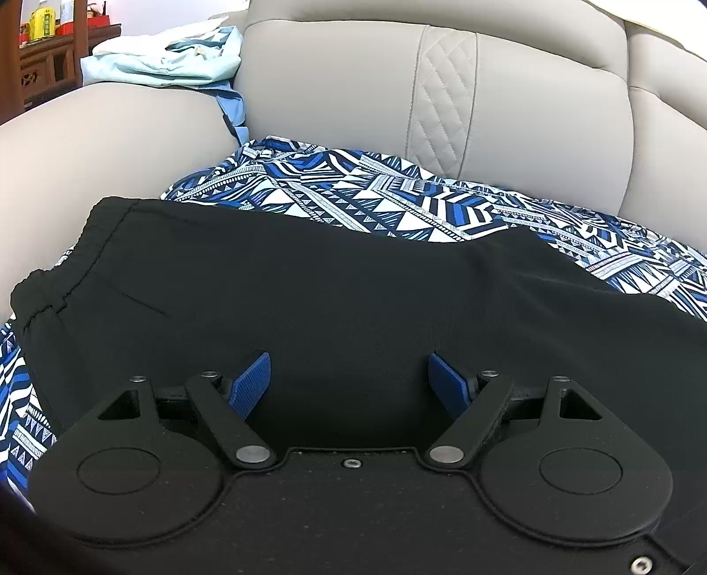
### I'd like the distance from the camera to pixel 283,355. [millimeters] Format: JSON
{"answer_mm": 149}

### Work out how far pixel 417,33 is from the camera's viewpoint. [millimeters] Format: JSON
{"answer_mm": 369}

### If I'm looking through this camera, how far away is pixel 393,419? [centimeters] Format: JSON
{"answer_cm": 12.4}

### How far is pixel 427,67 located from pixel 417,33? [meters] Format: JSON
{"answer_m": 0.065}

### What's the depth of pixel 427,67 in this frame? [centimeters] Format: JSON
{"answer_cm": 37.2}

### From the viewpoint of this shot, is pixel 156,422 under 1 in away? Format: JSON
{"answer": false}

